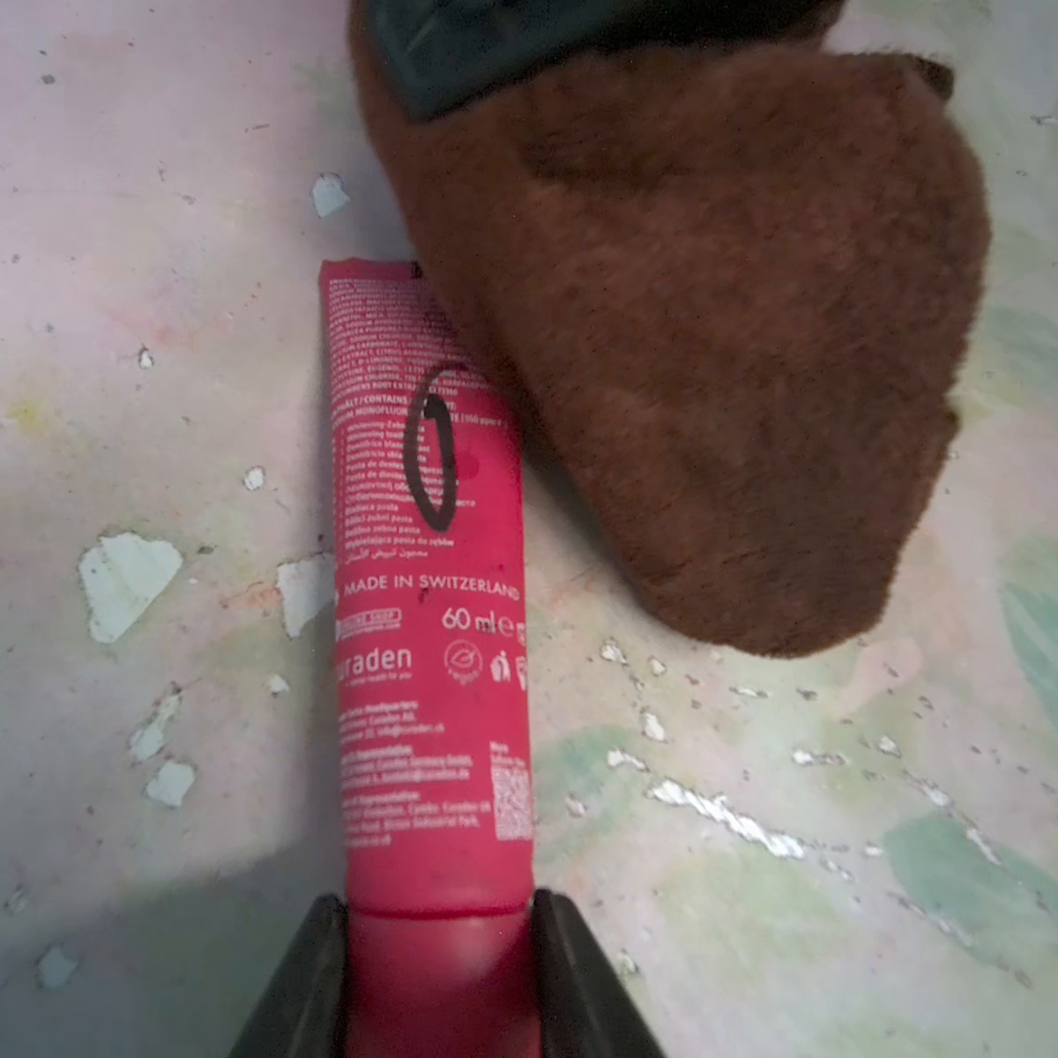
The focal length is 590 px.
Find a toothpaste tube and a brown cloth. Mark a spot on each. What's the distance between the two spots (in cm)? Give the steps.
Toothpaste tube: at (429, 642), depth ≈ 9.6 cm
Brown cloth: at (711, 367), depth ≈ 9.8 cm
Gap in the image plane ≈ 6.3 cm
Depth gap = 9.8 - 9.6 = 0.2 cm
Total distance = √(gap in the image plane² + depth gap²) = √(6.3² + 0.2²) = 6.3 cm
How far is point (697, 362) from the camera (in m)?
0.098
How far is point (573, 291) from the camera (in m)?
0.093
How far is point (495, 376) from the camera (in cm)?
11.1
